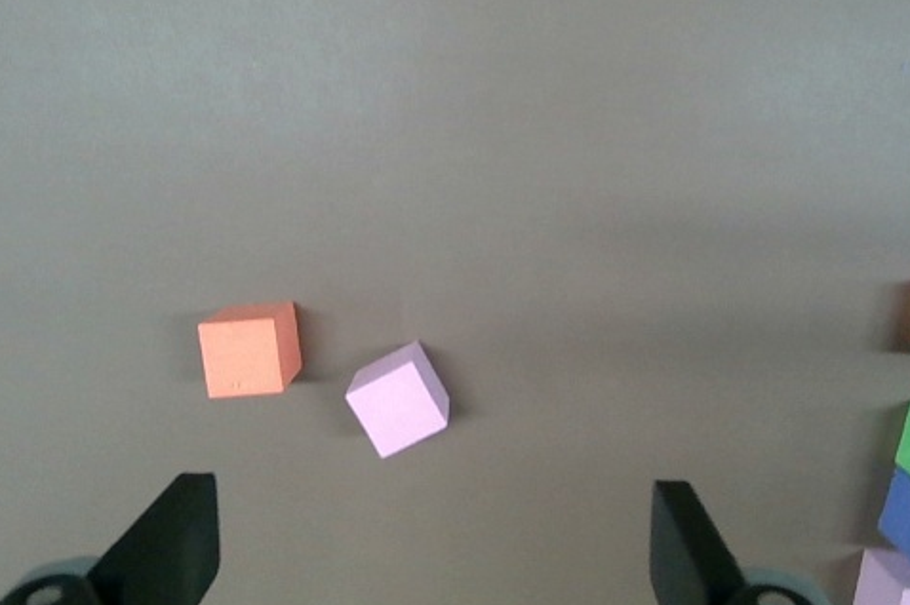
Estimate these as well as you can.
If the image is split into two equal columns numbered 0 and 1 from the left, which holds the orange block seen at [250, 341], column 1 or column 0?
column 0

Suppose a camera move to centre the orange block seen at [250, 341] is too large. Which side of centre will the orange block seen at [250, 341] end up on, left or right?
right

